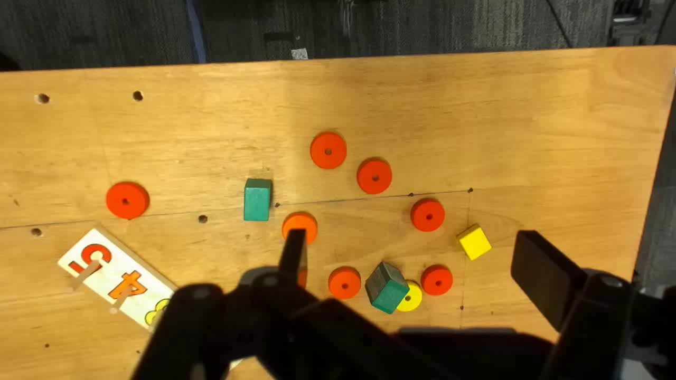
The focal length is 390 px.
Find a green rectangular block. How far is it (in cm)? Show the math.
Position in the image: (259, 186)
Opposite edges: (244, 199), (270, 200)
Size in pixels = √((270 − 244)² + (200 − 199)²) = 26 px
Actual size ≈ 2.4 cm
Depth = focal length × actual size / size in pixels = 390 × 2.4 / 26 = 36.0 cm
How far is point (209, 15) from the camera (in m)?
1.143
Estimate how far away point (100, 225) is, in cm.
39.0
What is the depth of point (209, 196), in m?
0.394
